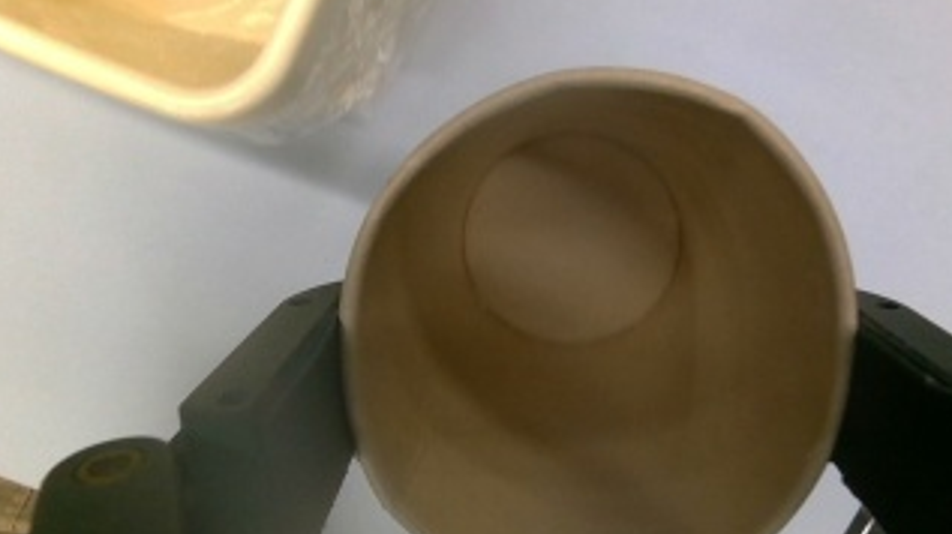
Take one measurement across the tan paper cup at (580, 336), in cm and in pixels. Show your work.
Actual size ~ 6.8 cm
Edges: (343, 336), (851, 336)
Size in pixels = 851 - 343 = 508 px
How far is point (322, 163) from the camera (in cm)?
32.3
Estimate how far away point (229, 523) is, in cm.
6.9
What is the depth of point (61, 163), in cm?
31.5
